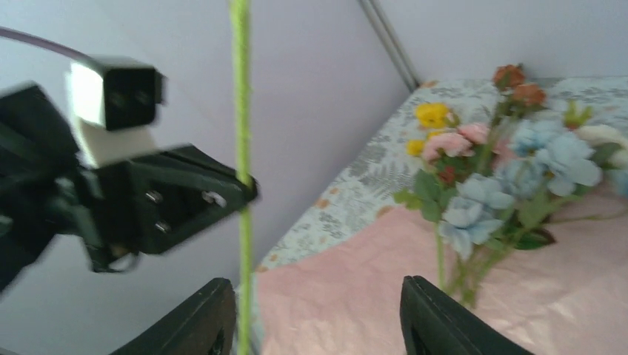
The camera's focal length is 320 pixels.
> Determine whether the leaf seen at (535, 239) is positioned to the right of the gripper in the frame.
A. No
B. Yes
B.
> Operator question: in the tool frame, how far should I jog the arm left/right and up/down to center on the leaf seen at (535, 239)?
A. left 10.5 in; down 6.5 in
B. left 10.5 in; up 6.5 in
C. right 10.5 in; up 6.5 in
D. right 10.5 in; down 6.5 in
D.
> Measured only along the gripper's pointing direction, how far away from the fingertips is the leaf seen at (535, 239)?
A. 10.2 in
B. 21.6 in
A.
